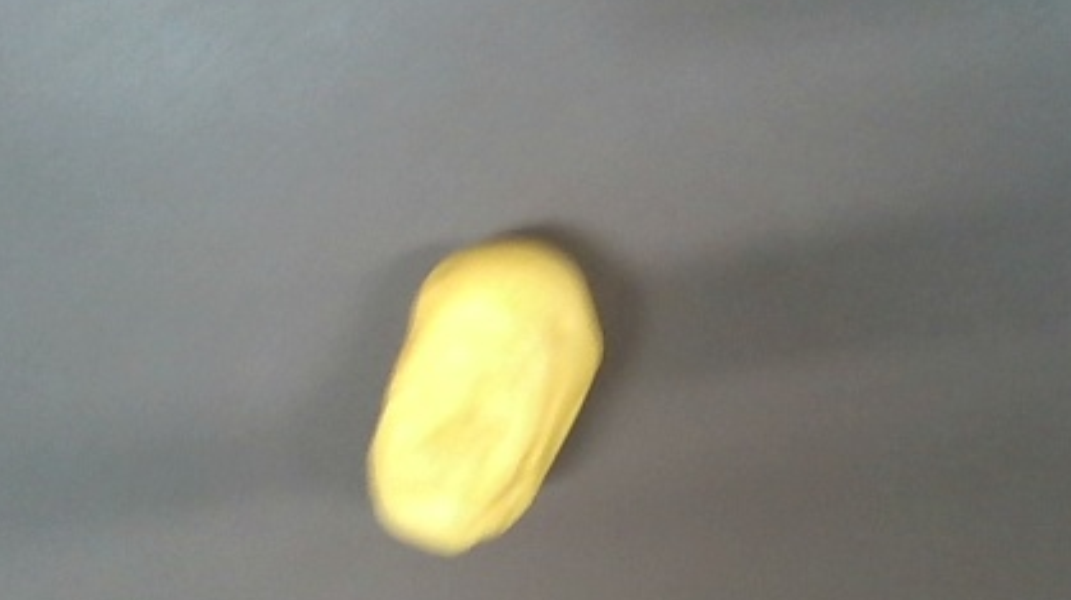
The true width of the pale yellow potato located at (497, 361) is 5.4 cm.
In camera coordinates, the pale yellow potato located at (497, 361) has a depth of 28.0 cm.
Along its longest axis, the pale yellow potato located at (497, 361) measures 9.7 cm.
